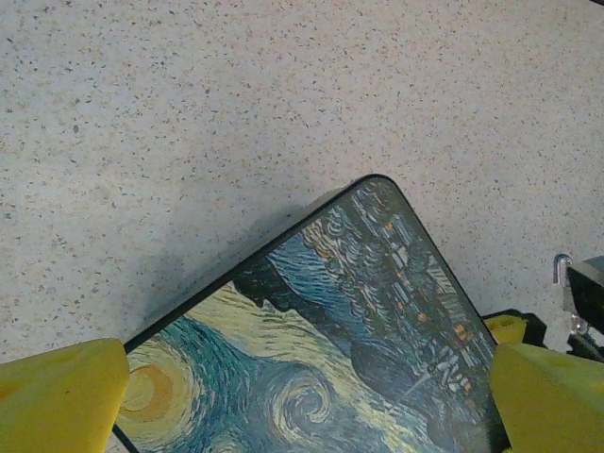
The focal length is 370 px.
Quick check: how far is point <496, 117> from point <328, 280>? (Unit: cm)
roughly 31.7 cm
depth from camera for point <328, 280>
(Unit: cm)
roughly 18.4 cm
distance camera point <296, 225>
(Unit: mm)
roughly 183 mm
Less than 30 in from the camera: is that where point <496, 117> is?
yes
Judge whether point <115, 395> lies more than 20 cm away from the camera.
no
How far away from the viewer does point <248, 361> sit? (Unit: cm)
roughly 17.8 cm
